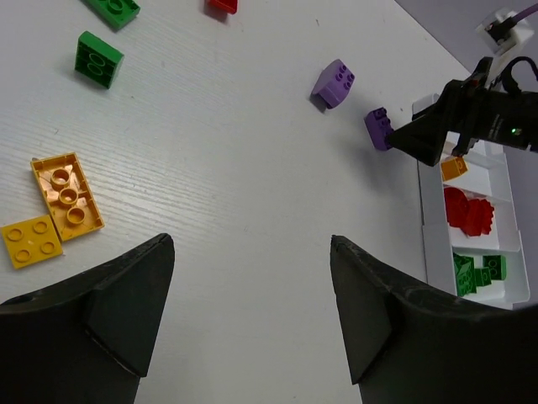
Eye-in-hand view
(1) Dragging a cursor across the photo from the left edge to the right edge, which would it pass first, the purple lego located at (334, 82) or the green lego located at (97, 59)?
[a] the green lego
[b] the purple lego
Solution: a
(2) After a vertical flip (top swapped with bottom), which half of the image would the green lego located at (97, 59) be in, left or right?
[a] right
[b] left
Solution: b
